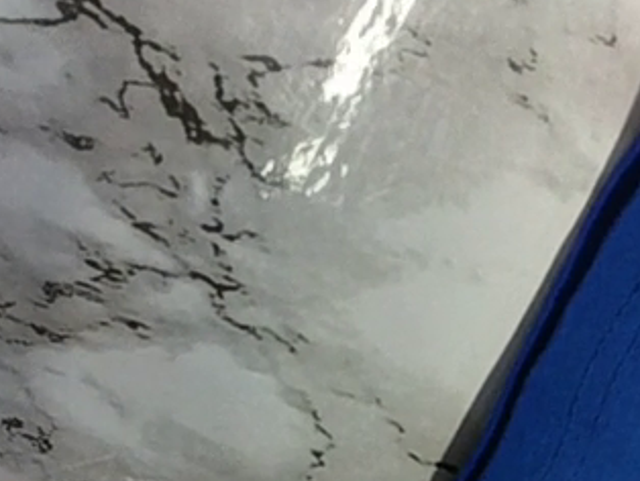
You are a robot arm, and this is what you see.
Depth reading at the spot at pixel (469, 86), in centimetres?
approx. 8.9cm

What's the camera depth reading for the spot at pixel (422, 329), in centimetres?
approx. 9.9cm

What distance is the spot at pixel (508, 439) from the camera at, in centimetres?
approx. 10.7cm

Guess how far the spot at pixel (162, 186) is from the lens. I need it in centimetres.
approx. 8.6cm

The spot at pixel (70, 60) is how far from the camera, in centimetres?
approx. 8.0cm

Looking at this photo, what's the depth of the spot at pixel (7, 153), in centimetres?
approx. 8.2cm

